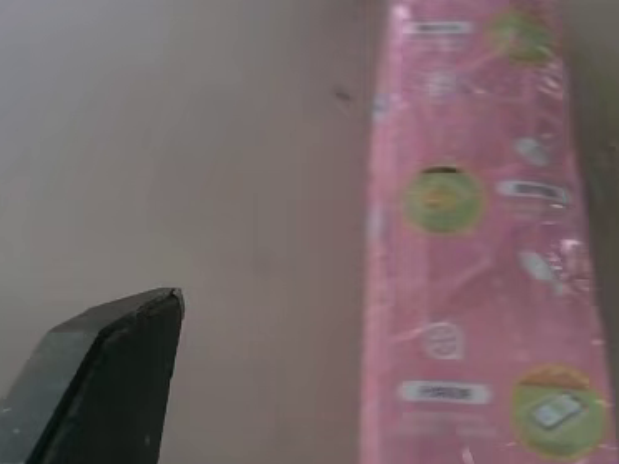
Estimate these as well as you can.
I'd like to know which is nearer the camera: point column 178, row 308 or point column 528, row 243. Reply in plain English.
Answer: The closer one is point column 178, row 308.
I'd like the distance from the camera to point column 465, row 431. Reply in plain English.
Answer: I'd say 15.1cm.
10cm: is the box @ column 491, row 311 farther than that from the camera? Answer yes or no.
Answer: Yes.
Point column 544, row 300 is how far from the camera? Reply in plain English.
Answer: The camera is 16.8cm from point column 544, row 300.
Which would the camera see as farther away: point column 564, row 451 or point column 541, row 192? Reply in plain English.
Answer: Point column 541, row 192, I'd say.
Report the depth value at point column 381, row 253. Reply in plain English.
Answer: That's 18.4cm.
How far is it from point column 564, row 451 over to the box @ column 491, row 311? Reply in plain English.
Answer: 3.9cm or so.
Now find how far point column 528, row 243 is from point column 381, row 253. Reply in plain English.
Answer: Roughly 4.0cm in a straight line.
